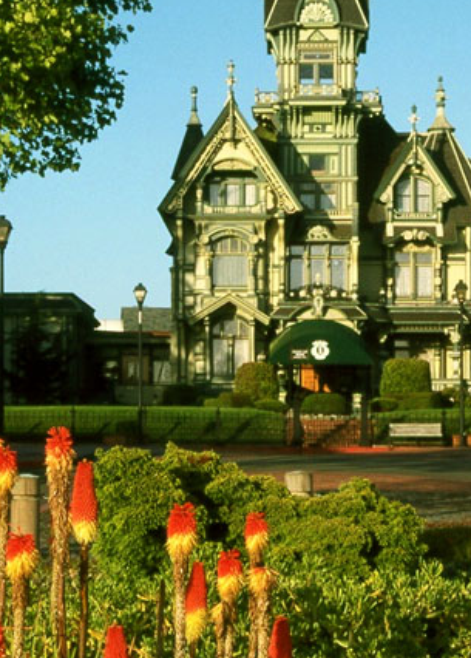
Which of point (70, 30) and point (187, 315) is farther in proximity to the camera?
point (187, 315)

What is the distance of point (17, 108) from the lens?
909 inches

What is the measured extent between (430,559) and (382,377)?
43.4 m

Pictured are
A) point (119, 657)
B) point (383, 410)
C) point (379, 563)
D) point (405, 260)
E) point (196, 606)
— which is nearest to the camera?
point (119, 657)

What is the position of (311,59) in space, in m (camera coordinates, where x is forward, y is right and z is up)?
(57.55, 3.49, 12.36)

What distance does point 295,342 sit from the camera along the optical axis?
48.9 m

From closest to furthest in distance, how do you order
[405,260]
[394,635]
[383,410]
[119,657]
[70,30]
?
[119,657], [394,635], [70,30], [383,410], [405,260]

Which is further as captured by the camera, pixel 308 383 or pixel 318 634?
pixel 308 383

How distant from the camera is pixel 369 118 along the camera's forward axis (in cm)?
6172

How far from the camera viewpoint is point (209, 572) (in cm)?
754

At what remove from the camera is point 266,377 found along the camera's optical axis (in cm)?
4993

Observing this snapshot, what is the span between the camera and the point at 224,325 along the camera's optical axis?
2166 inches

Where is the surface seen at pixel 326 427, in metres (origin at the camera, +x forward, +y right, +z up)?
(40.43, 3.02, -3.24)

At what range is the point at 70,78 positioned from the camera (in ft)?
83.8

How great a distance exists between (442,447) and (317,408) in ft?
21.9

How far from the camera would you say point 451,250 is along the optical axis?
5777 cm

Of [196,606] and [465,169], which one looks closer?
[196,606]

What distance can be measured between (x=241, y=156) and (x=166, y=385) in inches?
420

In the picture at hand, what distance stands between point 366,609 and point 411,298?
52.0 meters

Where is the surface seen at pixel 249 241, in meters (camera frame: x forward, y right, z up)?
(55.10, 0.62, 3.87)

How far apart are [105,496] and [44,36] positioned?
1470 centimetres

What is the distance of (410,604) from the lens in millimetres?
6059

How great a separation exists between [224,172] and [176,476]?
4665 cm
